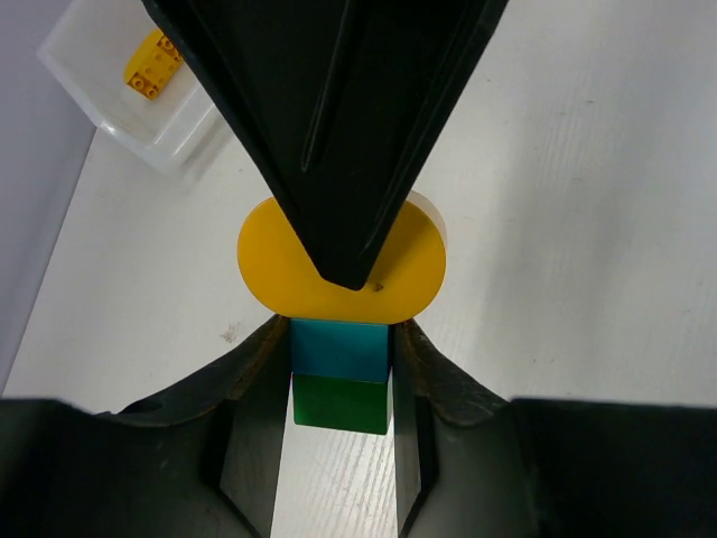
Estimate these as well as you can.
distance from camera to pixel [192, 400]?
Approx. 7.7 centimetres
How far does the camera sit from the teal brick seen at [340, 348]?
Approx. 13.6 centimetres
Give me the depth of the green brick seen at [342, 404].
Approx. 14.2 centimetres
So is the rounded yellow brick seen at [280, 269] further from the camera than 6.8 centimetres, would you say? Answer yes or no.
Yes
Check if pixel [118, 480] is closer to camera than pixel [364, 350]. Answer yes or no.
Yes
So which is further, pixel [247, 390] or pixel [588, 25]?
Pixel [588, 25]
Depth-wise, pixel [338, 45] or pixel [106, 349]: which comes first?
Pixel [338, 45]
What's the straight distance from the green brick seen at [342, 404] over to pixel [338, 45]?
Approx. 10.5 centimetres
